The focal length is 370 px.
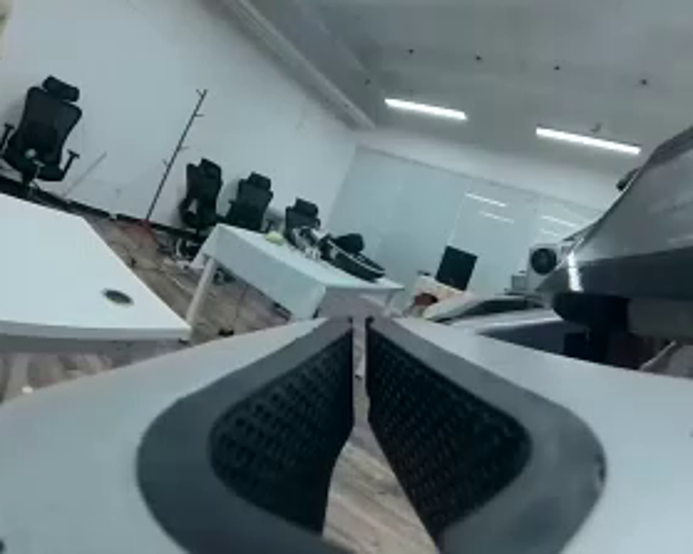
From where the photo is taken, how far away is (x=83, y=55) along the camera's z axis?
2.63 metres

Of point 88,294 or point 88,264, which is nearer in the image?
point 88,294

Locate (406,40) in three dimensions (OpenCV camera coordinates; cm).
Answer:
(80.4, -304.6, 421.3)

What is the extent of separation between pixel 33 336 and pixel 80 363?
1431mm

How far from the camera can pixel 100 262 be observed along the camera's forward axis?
81.0 centimetres

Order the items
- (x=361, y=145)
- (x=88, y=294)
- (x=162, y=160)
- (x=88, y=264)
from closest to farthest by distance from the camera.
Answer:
1. (x=88, y=294)
2. (x=88, y=264)
3. (x=162, y=160)
4. (x=361, y=145)

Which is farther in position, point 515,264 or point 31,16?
point 515,264

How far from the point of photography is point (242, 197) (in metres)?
4.75

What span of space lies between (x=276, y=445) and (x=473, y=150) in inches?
236.17

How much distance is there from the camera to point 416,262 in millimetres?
5685

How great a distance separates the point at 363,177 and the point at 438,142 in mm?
1393

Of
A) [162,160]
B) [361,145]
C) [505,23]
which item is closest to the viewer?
[505,23]

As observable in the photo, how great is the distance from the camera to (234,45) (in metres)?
3.79

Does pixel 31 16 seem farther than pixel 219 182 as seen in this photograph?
No

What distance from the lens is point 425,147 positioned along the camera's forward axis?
574.3 cm

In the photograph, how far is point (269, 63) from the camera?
429.3 centimetres

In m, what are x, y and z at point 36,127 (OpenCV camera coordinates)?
(-2.627, -1.020, 2.467)

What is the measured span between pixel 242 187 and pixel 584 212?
4658mm

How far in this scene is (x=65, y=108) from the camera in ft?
8.58

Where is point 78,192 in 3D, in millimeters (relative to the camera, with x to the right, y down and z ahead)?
(-2712, -664, 3316)

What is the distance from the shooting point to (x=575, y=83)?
3.71 metres

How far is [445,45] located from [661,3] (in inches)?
102.62

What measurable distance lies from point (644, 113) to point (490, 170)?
7.567 feet
